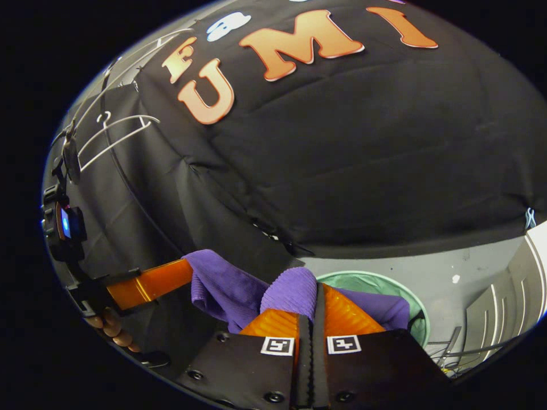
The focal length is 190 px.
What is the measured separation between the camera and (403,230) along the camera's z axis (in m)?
0.766

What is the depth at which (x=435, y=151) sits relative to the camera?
1.463 feet

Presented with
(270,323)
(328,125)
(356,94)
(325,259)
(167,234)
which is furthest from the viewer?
(325,259)

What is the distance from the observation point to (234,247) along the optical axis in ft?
3.276

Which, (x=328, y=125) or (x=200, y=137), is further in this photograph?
(x=200, y=137)

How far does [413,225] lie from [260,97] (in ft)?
3.245

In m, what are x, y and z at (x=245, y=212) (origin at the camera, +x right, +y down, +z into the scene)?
(-0.176, 0.049, 1.119)

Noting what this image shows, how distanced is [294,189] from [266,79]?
588mm

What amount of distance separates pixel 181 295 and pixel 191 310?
11.3 cm

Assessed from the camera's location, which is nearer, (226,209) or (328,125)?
(328,125)

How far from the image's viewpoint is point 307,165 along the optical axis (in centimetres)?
74.7

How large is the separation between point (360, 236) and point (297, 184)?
0.498m

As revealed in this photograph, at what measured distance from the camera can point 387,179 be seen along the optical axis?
630 millimetres

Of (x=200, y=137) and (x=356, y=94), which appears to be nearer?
(x=356, y=94)

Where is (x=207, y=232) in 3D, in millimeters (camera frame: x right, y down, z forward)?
(-365, 162, 942)

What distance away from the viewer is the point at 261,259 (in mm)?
1076

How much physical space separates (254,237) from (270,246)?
5.23 inches

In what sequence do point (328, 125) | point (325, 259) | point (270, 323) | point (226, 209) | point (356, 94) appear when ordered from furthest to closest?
point (325, 259), point (226, 209), point (328, 125), point (356, 94), point (270, 323)

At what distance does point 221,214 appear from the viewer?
0.984 m

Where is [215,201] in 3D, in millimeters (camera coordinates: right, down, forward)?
(-328, -25, 990)

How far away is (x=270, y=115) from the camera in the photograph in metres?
0.644

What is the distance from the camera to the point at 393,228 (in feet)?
2.586

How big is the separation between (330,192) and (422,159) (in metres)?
0.441
